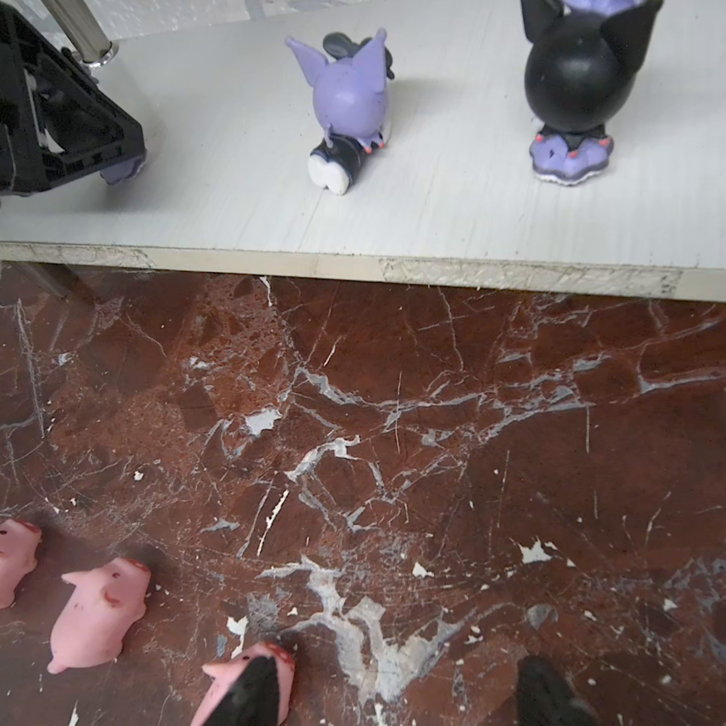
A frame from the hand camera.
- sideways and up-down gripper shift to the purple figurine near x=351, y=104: 2.1 cm left / 11.1 cm up
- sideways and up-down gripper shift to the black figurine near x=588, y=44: 6.2 cm right / 12.1 cm up
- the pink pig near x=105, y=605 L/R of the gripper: left
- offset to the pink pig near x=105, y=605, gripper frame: 13.1 cm left / 7.7 cm down / 8.7 cm forward
